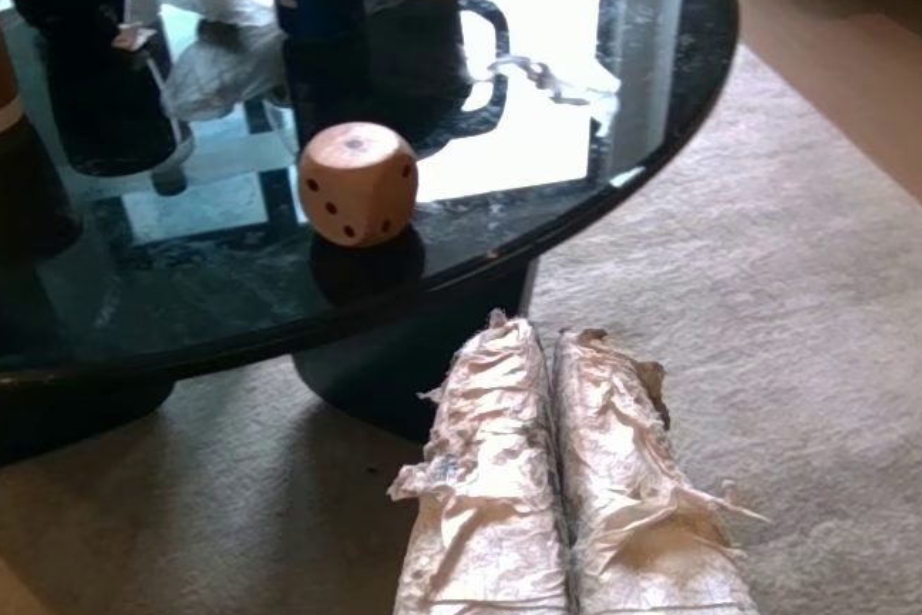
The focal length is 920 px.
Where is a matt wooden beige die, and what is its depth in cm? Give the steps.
Pixel: (359, 165)
Edge pixels: (358, 123), (358, 246)
Size in pixels = 246 - 123 = 123 px
Actual size ≈ 6.7 cm
Distance from the camera = focal length * actual size / size in pixels = 920 * 6.7 / 123 = 50.1 cm
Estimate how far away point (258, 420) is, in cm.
103.2
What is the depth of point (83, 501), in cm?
96.1
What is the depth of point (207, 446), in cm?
100.7
